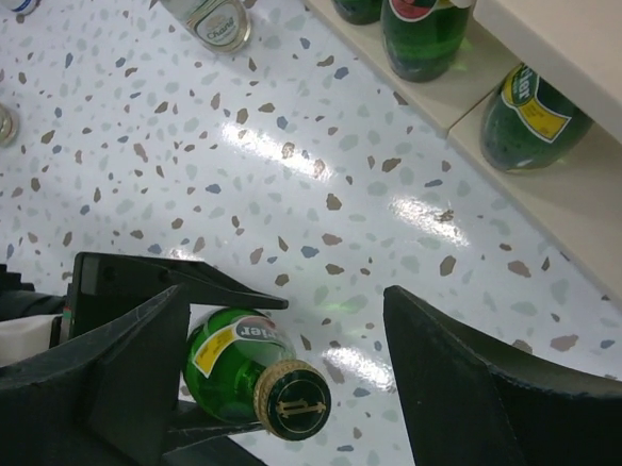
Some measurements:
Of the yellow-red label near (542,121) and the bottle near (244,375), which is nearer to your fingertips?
The bottle is nearer.
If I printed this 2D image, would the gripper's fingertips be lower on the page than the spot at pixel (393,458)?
No.
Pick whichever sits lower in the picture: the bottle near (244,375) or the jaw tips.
The bottle near (244,375) is lower in the picture.
